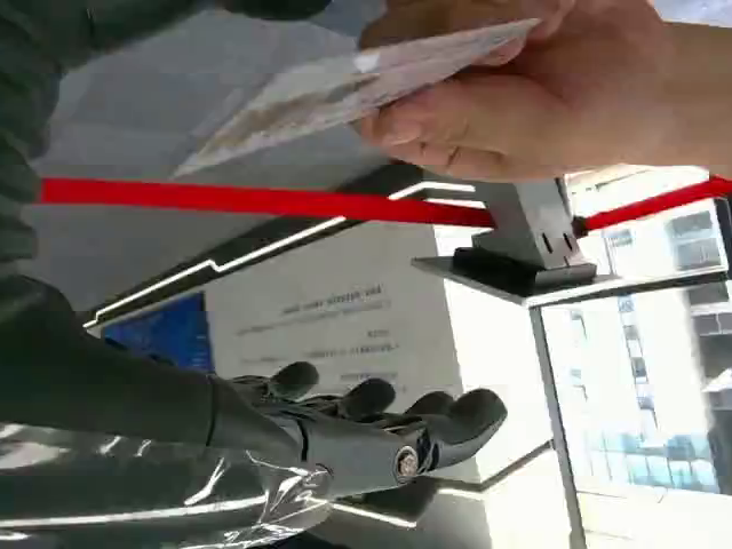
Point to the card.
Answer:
(343,86)

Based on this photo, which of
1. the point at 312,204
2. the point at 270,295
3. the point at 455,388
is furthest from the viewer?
the point at 270,295

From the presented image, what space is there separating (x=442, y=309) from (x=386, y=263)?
1.337 feet

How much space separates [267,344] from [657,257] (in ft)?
8.401

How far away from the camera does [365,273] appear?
2777 millimetres

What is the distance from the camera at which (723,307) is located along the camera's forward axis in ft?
9.151

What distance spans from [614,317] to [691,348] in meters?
0.463

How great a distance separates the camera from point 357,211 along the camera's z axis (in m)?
0.902

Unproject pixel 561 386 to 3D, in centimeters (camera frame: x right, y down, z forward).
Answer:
(136.5, 78.2, 343.4)

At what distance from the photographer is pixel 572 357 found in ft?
11.088

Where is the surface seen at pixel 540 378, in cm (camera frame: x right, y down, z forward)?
(119.3, 71.0, 336.0)

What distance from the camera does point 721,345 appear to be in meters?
2.800

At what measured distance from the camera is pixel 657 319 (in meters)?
3.035

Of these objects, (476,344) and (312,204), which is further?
(476,344)

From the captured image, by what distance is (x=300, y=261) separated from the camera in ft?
10.212

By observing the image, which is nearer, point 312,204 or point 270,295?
point 312,204

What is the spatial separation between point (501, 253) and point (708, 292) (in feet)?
7.974

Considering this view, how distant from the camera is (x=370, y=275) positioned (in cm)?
275.5
